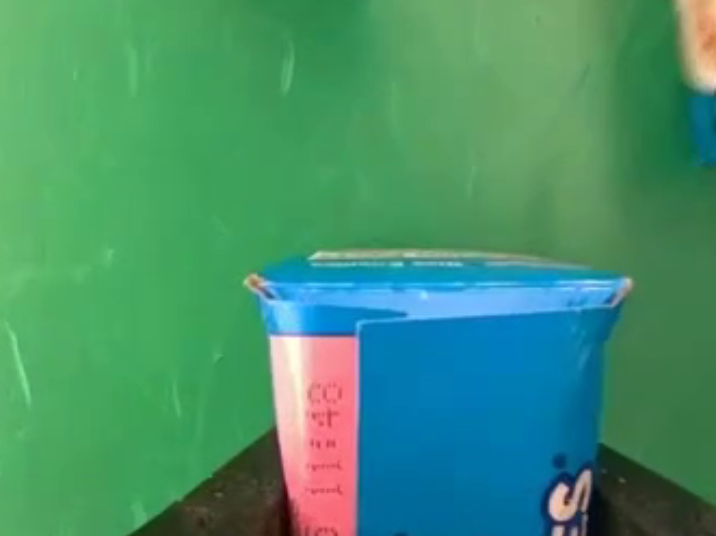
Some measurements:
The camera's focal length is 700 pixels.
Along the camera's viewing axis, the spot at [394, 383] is 7 cm out.
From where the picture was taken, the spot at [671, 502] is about 7 cm away.
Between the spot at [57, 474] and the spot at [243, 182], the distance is 11 cm.
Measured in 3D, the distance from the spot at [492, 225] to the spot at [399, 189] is 3 cm.
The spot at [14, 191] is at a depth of 21 cm.
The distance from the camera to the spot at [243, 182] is 21 cm.
